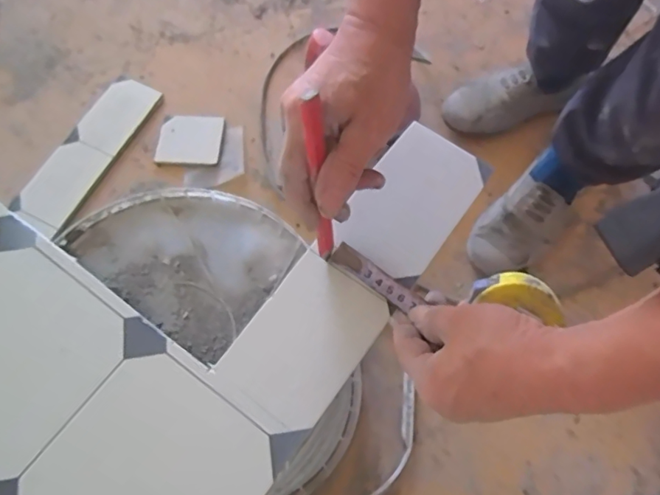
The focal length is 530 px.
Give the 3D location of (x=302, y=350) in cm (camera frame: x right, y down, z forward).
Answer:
(-1.9, 7.2, 37.9)

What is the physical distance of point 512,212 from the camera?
740 mm

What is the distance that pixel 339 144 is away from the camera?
0.32 metres

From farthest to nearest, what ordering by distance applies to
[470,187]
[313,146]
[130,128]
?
[130,128] > [470,187] > [313,146]

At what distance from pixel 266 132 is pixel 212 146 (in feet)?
0.29

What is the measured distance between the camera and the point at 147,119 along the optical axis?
0.89 m

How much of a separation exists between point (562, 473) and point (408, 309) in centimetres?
46.2

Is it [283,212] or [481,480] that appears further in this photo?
[283,212]

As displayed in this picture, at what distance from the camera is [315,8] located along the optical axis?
96.3 cm

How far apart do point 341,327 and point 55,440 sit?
7.89 inches

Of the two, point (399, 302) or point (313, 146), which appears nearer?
point (313, 146)

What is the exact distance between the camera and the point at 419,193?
1.338 ft

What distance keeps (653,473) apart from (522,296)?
20.60 inches

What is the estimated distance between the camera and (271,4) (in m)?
0.98

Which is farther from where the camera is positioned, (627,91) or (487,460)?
(487,460)

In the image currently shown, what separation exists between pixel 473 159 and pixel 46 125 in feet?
2.55

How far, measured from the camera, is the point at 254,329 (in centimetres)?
38.4

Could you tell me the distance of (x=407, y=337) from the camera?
36.3 centimetres

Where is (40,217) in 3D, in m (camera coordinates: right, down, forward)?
(-0.435, -0.046, 0.832)

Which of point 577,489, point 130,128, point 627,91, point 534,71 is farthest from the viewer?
point 130,128

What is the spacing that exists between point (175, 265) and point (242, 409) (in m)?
0.12

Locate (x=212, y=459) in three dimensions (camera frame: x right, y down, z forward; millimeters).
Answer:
(-77, 139, 359)

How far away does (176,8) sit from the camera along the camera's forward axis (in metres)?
0.98
